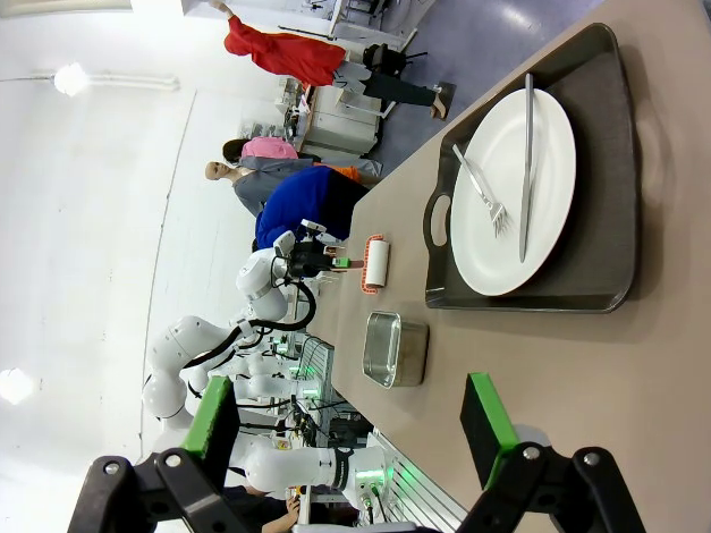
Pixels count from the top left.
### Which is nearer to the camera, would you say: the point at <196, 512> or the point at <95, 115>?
point at <196, 512>

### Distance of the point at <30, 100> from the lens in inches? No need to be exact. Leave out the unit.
138

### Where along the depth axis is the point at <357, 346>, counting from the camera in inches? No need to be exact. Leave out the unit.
42

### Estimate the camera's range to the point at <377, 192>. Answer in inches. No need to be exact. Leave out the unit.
44

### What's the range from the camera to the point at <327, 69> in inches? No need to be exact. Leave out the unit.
100

